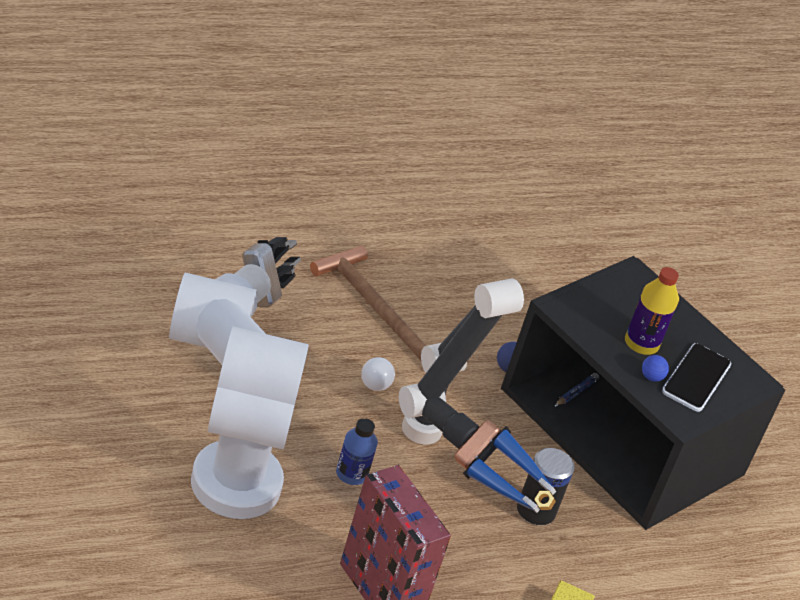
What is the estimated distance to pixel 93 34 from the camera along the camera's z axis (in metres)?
3.95

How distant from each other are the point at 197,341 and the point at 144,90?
839 mm

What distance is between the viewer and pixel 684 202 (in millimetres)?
3953

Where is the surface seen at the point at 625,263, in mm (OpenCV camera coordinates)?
(389, -63, 3433)

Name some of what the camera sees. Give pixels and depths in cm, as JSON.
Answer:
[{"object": "can", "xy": [556, 477], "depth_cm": 314.8}, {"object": "box", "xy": [394, 540], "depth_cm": 291.7}]

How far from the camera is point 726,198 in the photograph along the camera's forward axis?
13.097 feet

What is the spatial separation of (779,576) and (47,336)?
50.01 inches

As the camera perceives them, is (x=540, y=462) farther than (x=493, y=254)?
No

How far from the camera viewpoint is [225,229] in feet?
11.82

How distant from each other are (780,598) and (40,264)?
53.83 inches

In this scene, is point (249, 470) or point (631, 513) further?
point (631, 513)

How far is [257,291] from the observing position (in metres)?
3.27

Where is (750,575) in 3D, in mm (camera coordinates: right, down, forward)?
(571, 449, 3245)

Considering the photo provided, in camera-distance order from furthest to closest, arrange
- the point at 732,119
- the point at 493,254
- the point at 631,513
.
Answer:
the point at 732,119 → the point at 493,254 → the point at 631,513

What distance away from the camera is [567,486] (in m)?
3.19

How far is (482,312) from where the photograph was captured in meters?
3.03

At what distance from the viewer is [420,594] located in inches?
116.76

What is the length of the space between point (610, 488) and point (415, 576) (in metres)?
0.52
